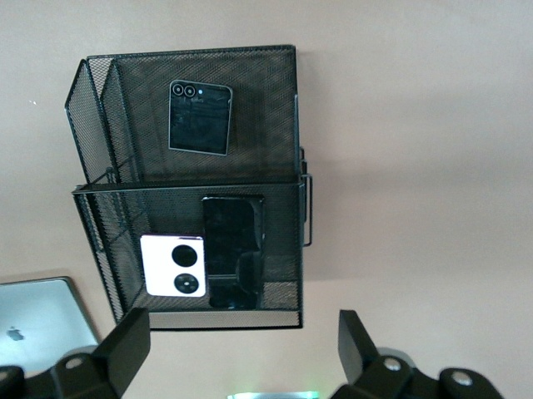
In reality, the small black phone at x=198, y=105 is 0.073 m wide.
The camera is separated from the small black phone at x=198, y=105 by 0.380 m.
